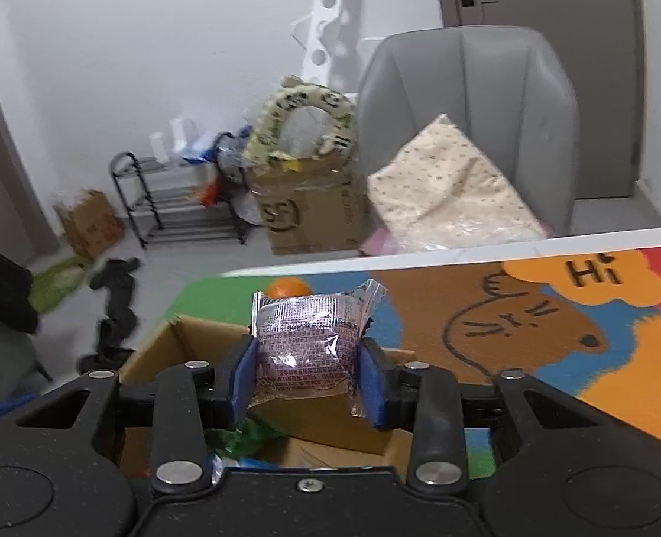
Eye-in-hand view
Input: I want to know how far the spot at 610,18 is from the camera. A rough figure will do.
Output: 128 cm
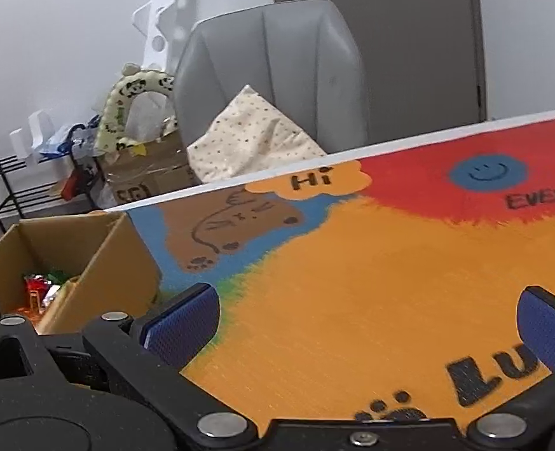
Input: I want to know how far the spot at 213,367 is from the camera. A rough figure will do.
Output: 37 cm
